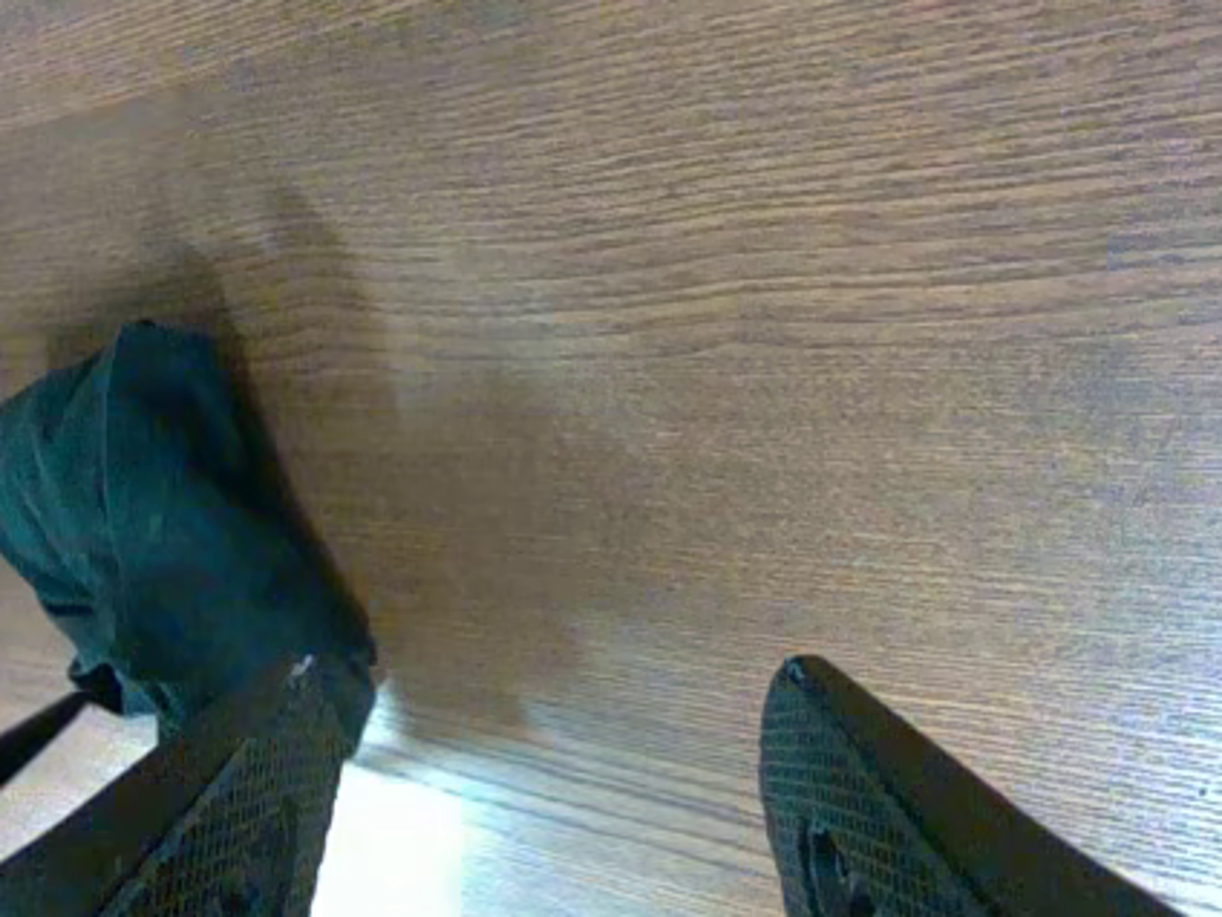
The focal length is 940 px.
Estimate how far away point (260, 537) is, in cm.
33.4
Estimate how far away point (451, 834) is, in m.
0.370
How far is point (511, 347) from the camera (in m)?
0.291
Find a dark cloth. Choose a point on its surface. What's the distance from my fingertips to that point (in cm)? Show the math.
Where the fingertips would meet: pixel (543, 813), depth ≈ 9.5 cm
Dark cloth: pixel (122, 485), depth ≈ 30.9 cm
Ahead = object depth - fingertip depth = 30.9 - 9.5 = 21.4 cm
Right of the fingertips ≈ -14.0 cm
Down from the fingertips ≈ -2.9 cm
Straight-line distance = √(ahead² + right² + down²) = √(21.4² + (-14.0)² + (-2.9)²) = 25.7 cm
